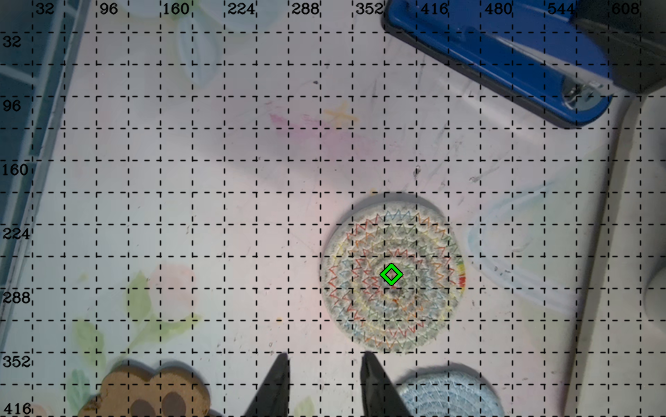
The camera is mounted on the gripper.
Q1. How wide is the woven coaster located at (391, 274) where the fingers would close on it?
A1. roughly 11.0 cm

